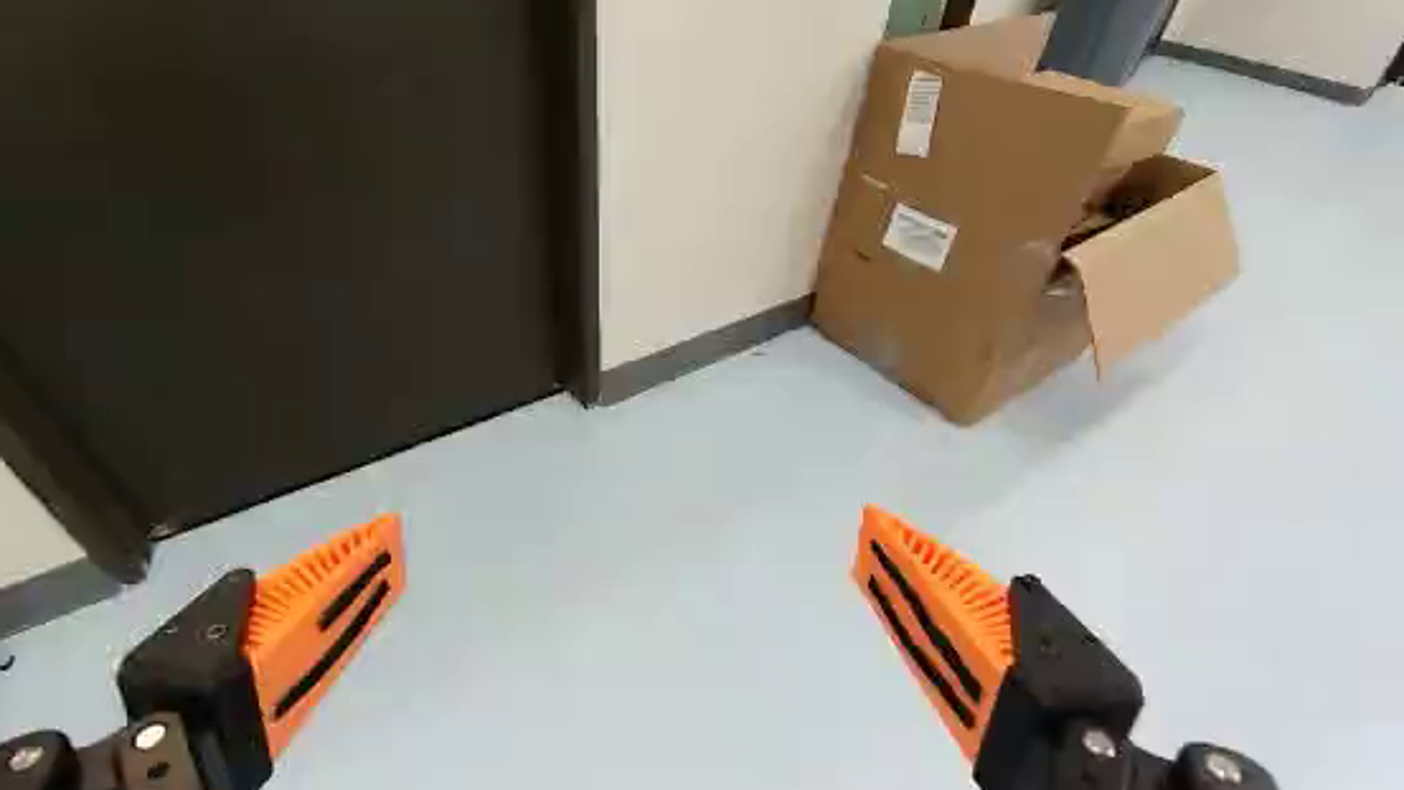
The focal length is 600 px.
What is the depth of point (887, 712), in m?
0.906
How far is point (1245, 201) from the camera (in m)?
2.294
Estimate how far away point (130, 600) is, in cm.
104.9
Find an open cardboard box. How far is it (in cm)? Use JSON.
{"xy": [960, 222], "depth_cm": 117.8}
